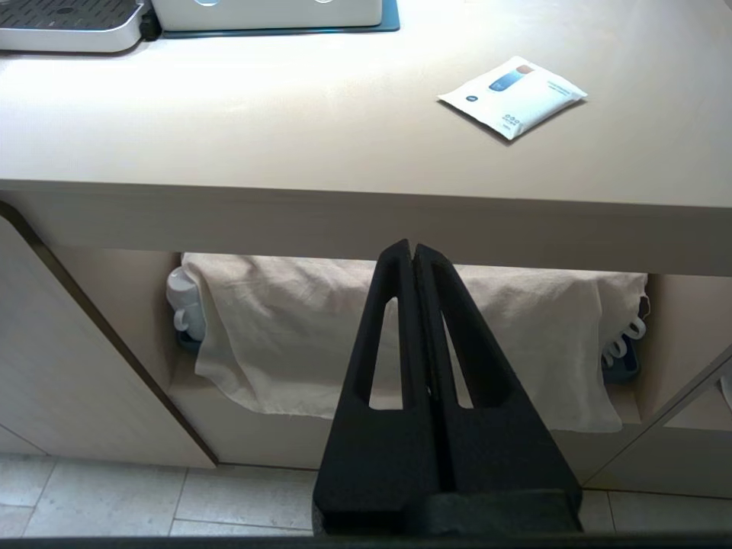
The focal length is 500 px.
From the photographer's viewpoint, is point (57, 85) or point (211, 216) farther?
point (57, 85)

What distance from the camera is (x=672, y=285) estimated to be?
2.390 feet

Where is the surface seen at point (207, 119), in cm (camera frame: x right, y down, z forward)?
(-16.0, -15.6, 51.0)

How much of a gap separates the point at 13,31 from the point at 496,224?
1.938 feet

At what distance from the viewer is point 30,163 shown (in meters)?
0.471

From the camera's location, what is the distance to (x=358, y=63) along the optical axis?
57.1 cm

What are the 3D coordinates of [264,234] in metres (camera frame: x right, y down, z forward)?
(-0.098, -0.038, 0.489)

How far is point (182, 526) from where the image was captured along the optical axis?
1092 millimetres

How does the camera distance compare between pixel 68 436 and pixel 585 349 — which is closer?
pixel 585 349

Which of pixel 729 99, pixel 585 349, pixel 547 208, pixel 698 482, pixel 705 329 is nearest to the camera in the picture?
pixel 547 208

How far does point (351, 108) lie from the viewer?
20.32 inches

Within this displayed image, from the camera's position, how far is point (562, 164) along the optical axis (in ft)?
1.492

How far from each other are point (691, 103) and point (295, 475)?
3.383ft

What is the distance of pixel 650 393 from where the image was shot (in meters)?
0.789

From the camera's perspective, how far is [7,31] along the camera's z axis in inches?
23.10

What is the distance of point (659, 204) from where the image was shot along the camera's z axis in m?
0.422

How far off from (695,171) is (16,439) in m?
1.301

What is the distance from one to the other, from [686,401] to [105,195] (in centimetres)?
80.2

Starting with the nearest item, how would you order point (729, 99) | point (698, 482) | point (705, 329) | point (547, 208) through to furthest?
point (547, 208), point (729, 99), point (705, 329), point (698, 482)

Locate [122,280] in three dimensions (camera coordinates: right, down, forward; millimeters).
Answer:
(-329, 9, 679)

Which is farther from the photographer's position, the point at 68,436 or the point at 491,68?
the point at 68,436

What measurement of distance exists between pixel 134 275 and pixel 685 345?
78.1cm

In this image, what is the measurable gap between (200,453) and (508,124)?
0.893 m
